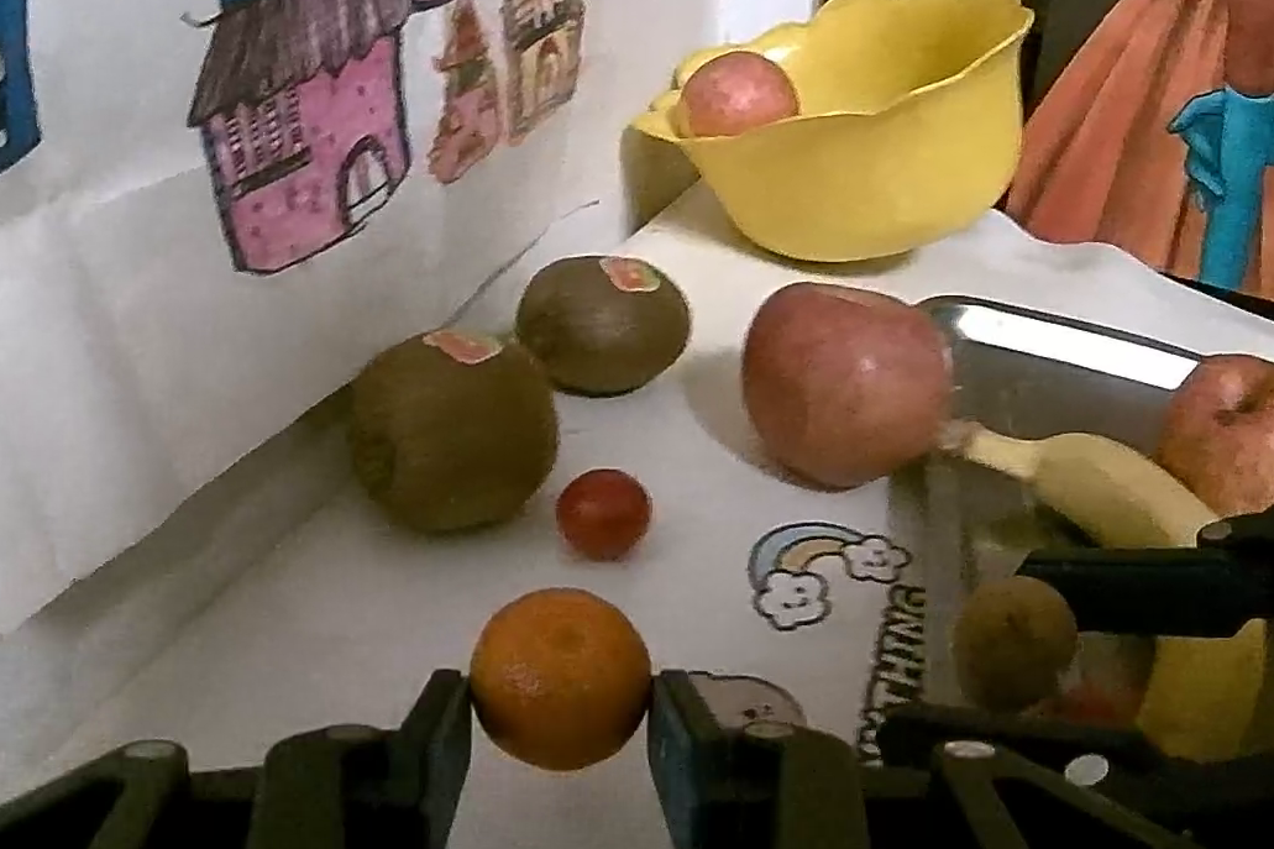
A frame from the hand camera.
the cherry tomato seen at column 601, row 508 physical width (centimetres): 2.5
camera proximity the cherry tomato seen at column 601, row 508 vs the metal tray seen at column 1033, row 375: cherry tomato
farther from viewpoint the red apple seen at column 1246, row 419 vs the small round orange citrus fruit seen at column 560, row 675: red apple
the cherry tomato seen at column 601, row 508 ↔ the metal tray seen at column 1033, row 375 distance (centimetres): 23.9
